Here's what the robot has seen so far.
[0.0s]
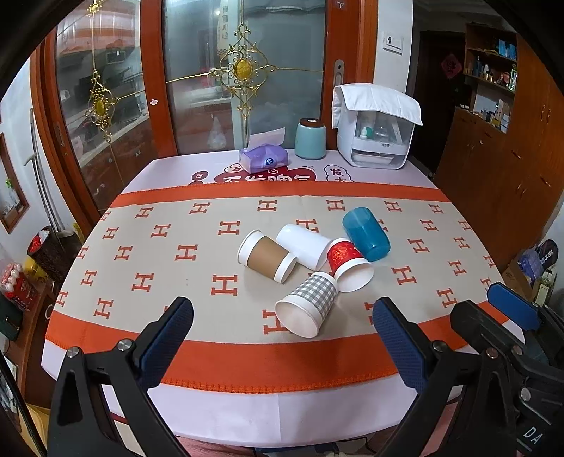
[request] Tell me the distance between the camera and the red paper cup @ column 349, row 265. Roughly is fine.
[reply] The red paper cup @ column 349, row 265 has a depth from the camera of 318 mm.
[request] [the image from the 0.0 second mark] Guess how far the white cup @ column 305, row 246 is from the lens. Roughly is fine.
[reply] From the lens, the white cup @ column 305, row 246 is about 367 mm away.
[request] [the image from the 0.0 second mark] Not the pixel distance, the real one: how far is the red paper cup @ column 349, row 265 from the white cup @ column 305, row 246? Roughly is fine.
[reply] Taking depth into account, the red paper cup @ column 349, row 265 and the white cup @ column 305, row 246 are 85 mm apart.
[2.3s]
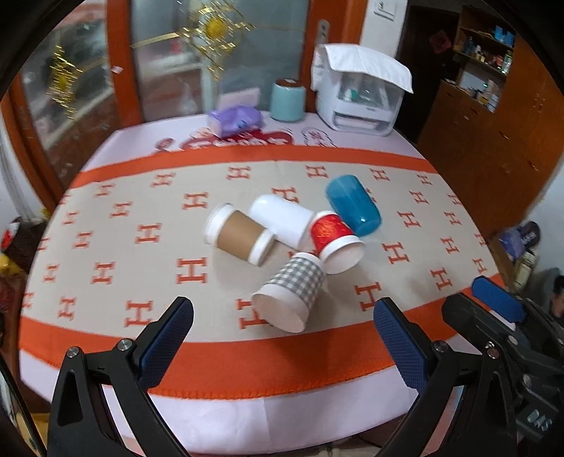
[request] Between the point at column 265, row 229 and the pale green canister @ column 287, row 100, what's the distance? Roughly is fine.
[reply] As the crow flies, the point at column 265, row 229 to the pale green canister @ column 287, row 100 is 487 mm.
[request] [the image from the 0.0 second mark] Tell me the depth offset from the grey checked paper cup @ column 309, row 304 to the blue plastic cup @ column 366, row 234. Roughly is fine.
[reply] The blue plastic cup @ column 366, row 234 sits deeper in the scene than the grey checked paper cup @ column 309, row 304, by 117 mm.
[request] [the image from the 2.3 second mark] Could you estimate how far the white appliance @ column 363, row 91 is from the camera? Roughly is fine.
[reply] The camera's distance to the white appliance @ column 363, row 91 comes out to 521 mm.
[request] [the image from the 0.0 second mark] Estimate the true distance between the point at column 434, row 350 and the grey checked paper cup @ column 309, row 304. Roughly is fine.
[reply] The point at column 434, row 350 and the grey checked paper cup @ column 309, row 304 sit about 217 mm from each other.
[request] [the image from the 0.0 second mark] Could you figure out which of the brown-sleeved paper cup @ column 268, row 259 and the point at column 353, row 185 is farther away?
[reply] Measured from the camera, the farther of the brown-sleeved paper cup @ column 268, row 259 and the point at column 353, row 185 is the point at column 353, row 185.
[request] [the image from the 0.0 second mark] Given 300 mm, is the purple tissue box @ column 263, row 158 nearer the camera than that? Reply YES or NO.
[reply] NO
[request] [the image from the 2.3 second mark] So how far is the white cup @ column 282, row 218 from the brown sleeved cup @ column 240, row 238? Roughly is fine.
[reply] The distance separating the white cup @ column 282, row 218 and the brown sleeved cup @ column 240, row 238 is roughly 68 mm.
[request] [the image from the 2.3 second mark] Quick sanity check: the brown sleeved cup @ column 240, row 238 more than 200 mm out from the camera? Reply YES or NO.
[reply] YES
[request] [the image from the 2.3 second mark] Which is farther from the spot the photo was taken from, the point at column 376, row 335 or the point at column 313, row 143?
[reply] Of the pair the point at column 376, row 335 and the point at column 313, row 143, the one farther out is the point at column 313, row 143.
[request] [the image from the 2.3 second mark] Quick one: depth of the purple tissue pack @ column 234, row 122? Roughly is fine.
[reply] The range from the camera to the purple tissue pack @ column 234, row 122 is 517 mm.
